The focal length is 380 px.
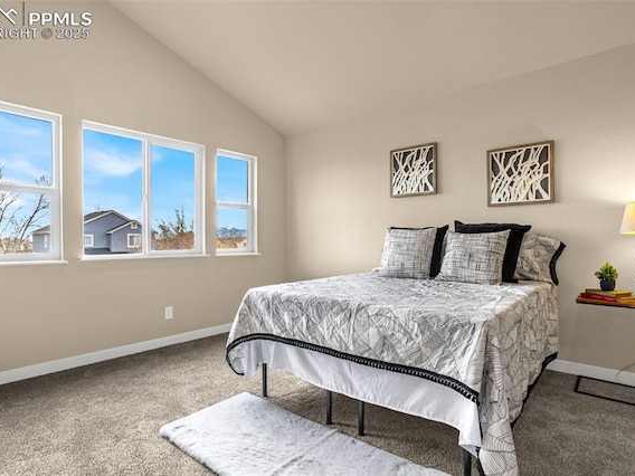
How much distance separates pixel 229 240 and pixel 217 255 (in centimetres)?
32

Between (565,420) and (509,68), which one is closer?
(565,420)

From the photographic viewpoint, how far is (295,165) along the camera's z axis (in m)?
4.91

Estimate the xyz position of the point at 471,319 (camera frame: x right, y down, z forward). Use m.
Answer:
(0.64, 0.34, 1.62)

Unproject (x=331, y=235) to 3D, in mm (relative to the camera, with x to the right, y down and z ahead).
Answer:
(163, -33, 4544)

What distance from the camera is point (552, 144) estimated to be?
10.0 ft

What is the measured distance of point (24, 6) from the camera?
9.29 feet

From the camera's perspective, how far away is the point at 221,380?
279 centimetres

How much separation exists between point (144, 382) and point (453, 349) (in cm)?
222

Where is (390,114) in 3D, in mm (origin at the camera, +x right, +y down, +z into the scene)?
(761, -1289, 4005)

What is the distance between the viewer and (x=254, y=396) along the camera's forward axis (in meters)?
2.50

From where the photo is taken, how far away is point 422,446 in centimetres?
191

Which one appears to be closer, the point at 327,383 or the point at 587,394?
the point at 327,383

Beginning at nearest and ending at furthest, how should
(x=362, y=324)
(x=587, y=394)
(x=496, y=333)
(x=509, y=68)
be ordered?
(x=496, y=333)
(x=362, y=324)
(x=587, y=394)
(x=509, y=68)

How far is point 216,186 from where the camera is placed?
13.9 ft

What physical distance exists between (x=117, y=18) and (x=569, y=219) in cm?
418

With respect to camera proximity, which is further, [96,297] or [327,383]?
[96,297]

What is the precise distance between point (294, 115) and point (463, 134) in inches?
76.5

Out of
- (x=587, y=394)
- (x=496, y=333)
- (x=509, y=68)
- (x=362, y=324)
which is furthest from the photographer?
(x=509, y=68)

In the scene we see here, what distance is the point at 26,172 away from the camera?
2.89 metres

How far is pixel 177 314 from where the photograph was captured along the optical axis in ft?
12.5

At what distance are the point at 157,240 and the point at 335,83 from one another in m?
2.38

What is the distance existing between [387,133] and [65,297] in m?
3.34
